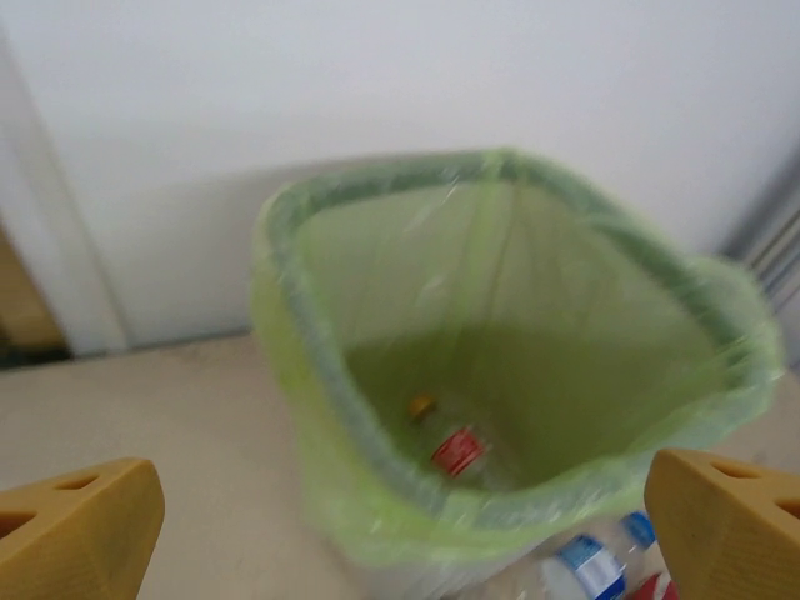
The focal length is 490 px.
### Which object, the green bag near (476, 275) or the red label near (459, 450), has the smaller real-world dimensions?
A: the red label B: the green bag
A

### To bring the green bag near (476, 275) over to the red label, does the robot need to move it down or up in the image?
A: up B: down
B

